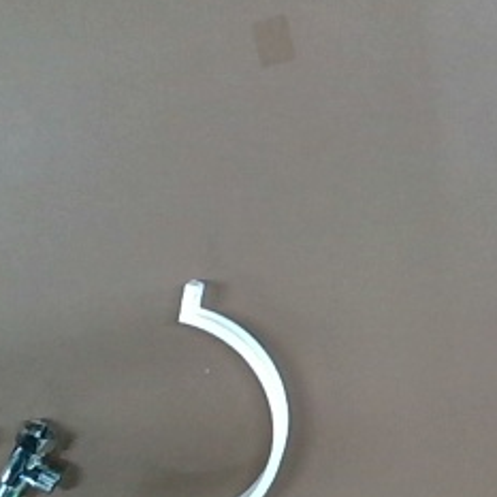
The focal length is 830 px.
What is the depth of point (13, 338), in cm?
56.5
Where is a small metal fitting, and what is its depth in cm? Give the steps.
Pixel: (26, 472)
Endpoints: (8, 456), (61, 480)
Span in pixels = sqrt((61 - 8)^2 + (480 - 456)^2) = 58 px
Physical span ≈ 3.8 cm
Depth = focal length * physical span / span in pixels = 830 * 3.8 / 58 = 54.4 cm
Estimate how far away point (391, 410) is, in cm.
56.4
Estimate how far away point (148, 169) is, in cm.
55.0
